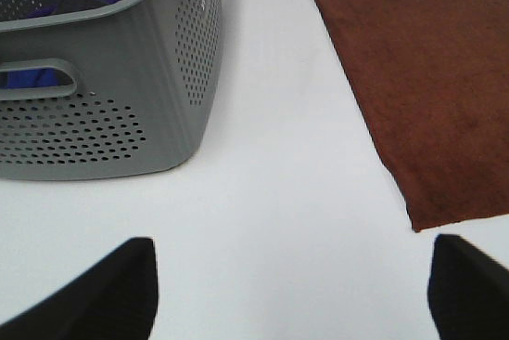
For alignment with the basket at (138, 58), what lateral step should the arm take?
4.5 in left

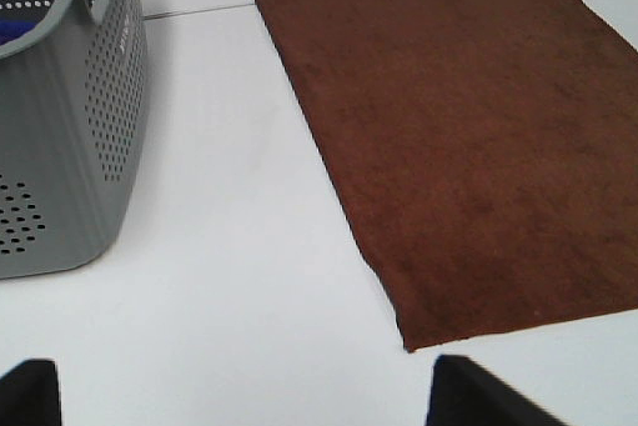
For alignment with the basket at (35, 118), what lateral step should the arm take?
4.5 in left

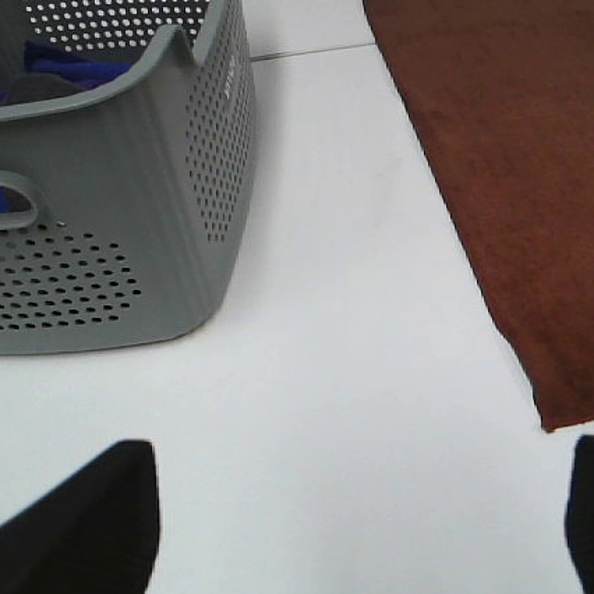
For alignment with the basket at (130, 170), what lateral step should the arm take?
4.5 in left

